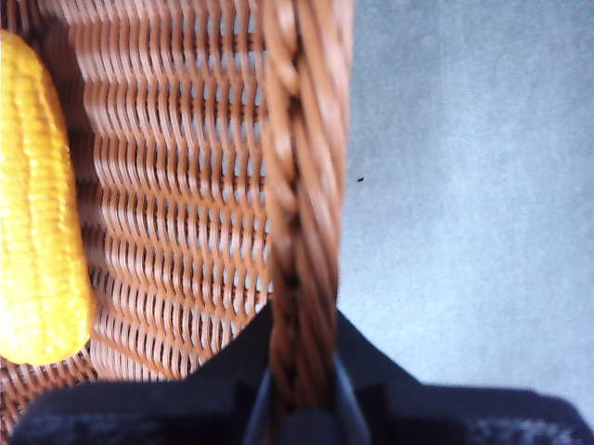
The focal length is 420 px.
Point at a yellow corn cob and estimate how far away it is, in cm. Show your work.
Position in the image: (37, 205)
Edges: (46, 70), (46, 363)
Size in pixels = 363 - 70 = 293 px
Physical size ≈ 13.5 cm
Distance = focal length × physical size / size in pixels = 420 × 13.5 / 293 = 19.4 cm
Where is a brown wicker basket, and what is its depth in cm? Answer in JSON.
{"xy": [187, 185], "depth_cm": 18.1}
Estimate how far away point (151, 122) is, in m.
0.184
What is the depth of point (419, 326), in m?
0.318
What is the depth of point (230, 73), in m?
0.165
